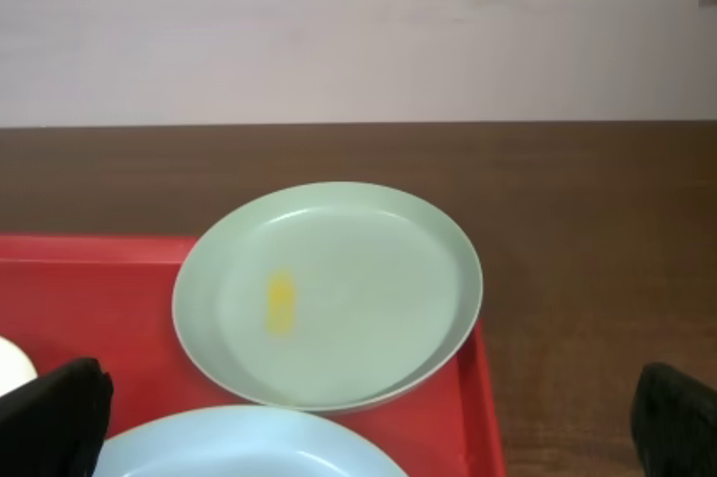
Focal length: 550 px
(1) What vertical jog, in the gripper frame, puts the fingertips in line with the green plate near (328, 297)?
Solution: down 13.8 cm
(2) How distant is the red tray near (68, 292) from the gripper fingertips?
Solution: 34.6 cm
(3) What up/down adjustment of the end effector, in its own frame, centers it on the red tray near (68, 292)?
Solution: down 14.9 cm
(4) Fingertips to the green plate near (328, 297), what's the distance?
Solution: 25.7 cm
